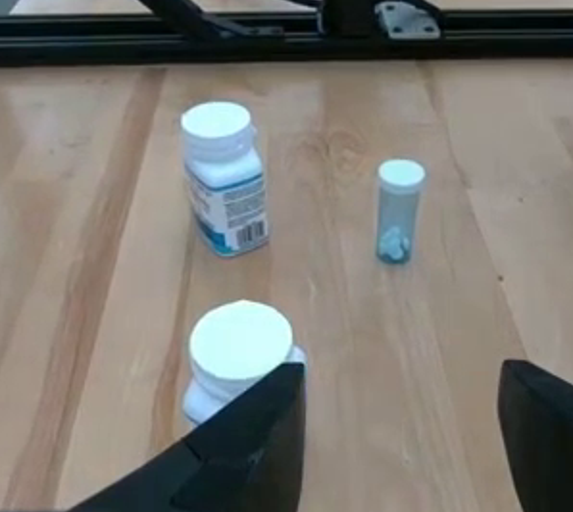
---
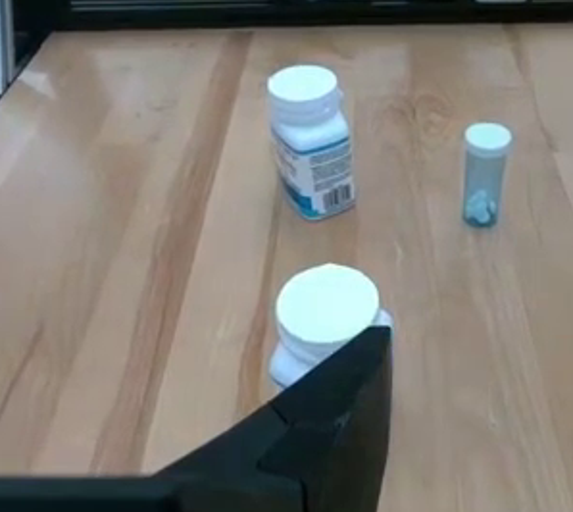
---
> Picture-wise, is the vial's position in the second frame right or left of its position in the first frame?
right
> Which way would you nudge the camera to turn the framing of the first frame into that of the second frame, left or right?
left
